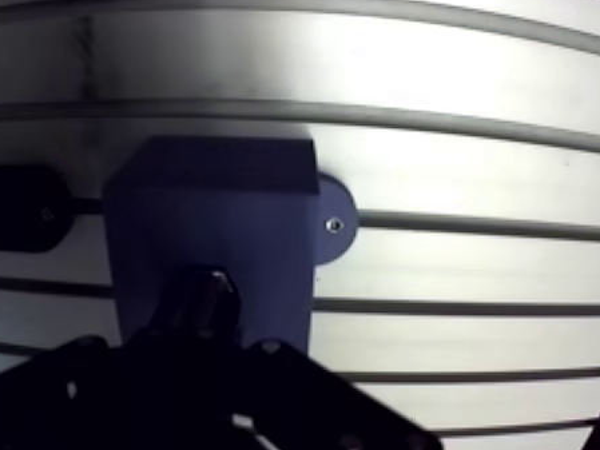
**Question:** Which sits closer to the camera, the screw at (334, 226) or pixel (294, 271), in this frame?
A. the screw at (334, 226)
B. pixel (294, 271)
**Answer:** B. pixel (294, 271)

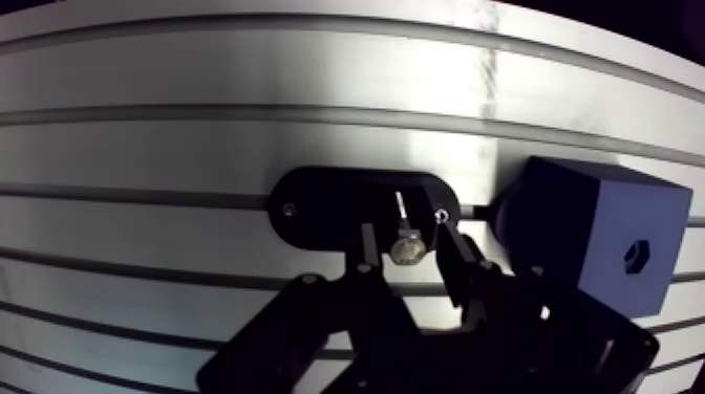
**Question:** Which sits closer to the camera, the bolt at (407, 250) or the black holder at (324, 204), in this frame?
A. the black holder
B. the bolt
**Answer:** B. the bolt

